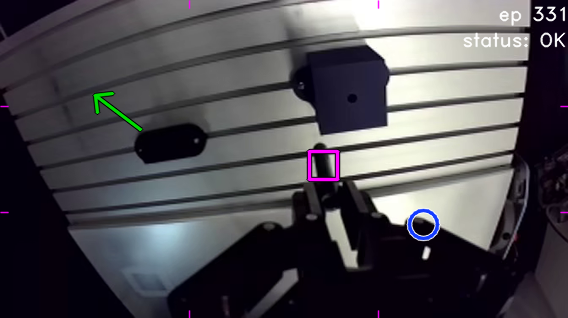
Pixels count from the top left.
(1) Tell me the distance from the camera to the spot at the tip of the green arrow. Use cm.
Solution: Looks like 38.9 cm.
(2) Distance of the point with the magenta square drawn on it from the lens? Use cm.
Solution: 19.0 cm from the camera.
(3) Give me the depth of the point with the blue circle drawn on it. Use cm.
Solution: Around 12.7 cm.
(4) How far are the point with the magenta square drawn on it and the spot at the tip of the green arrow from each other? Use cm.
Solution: Roughly 34.9 cm.
